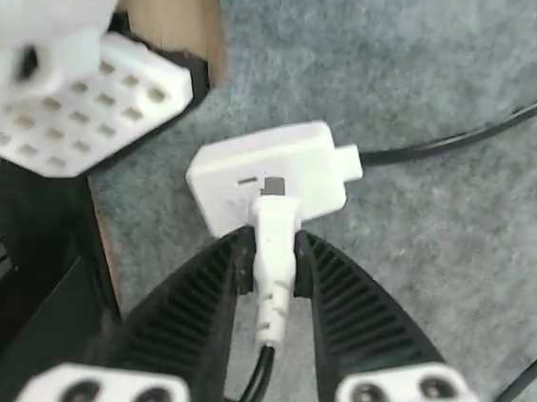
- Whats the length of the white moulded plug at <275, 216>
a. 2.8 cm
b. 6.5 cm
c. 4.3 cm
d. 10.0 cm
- c.
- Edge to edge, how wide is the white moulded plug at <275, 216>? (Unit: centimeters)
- 1.2 cm.
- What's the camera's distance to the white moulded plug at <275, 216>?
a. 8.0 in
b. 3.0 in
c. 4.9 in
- c.
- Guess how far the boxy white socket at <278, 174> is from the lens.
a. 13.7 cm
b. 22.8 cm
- a.
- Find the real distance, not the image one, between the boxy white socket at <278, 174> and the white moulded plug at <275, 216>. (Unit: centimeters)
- 1.7 cm.
